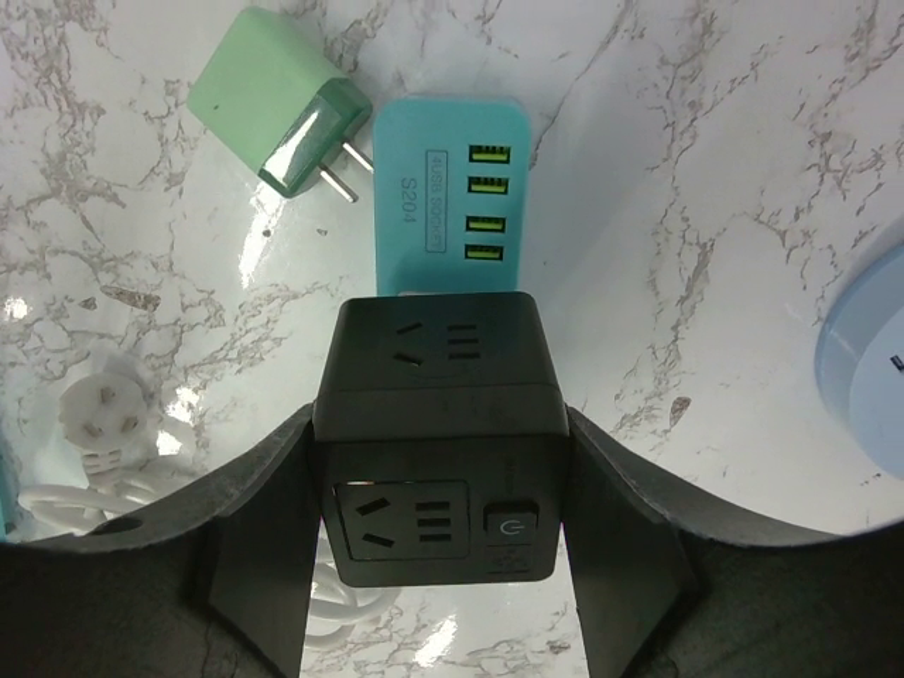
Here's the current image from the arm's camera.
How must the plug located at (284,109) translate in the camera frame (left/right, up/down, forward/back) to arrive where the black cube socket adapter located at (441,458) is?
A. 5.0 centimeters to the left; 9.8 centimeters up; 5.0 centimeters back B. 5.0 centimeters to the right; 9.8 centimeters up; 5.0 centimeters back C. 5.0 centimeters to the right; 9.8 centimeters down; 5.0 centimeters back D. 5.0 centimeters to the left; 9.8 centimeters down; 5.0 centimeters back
C.
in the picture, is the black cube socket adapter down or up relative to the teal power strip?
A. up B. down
B.
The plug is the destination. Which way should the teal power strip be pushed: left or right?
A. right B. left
B.
